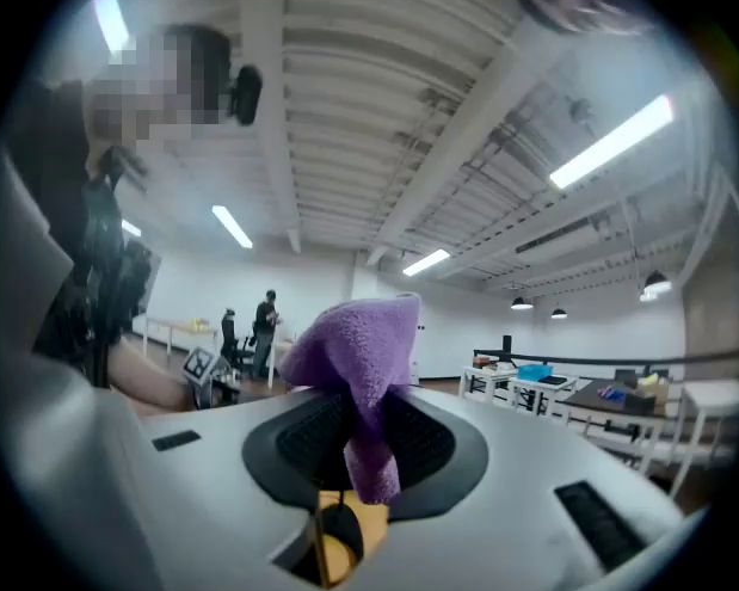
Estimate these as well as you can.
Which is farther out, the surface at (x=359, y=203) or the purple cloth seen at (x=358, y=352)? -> The surface at (x=359, y=203)
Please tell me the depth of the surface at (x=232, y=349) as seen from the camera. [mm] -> 2486 millimetres
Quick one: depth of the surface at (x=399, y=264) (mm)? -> 4226 millimetres
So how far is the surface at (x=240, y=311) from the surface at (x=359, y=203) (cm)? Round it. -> 310 centimetres
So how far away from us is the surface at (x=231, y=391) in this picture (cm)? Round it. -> 22 centimetres
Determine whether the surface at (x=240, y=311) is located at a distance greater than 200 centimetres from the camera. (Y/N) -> Y
